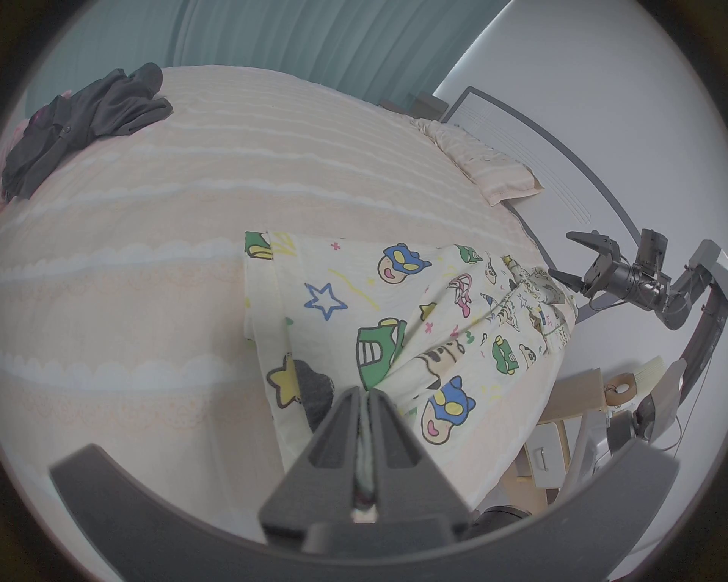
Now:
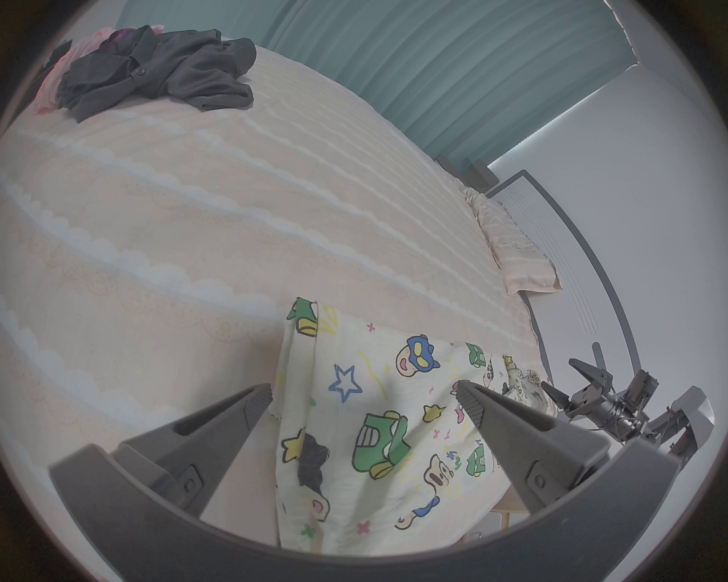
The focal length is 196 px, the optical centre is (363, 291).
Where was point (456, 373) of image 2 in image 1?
[450, 272]
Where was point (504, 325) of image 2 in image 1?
[494, 231]
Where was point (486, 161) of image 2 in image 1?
[429, 91]
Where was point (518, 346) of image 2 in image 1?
[515, 249]
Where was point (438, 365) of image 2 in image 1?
[429, 264]
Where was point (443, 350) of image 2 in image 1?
[430, 252]
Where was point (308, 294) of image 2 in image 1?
[258, 228]
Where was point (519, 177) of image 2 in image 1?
[467, 94]
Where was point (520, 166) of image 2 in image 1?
[465, 84]
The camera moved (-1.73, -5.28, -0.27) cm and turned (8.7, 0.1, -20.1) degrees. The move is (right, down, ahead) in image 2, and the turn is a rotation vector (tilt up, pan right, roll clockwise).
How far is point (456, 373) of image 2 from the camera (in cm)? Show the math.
Match in image 1: (450, 272)
Lens distortion: too large to triangulate
Estimated depth ~ 19.8 cm
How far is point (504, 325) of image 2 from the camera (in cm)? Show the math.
Match in image 1: (494, 231)
Lens distortion: too large to triangulate
Estimated depth ~ 43.4 cm
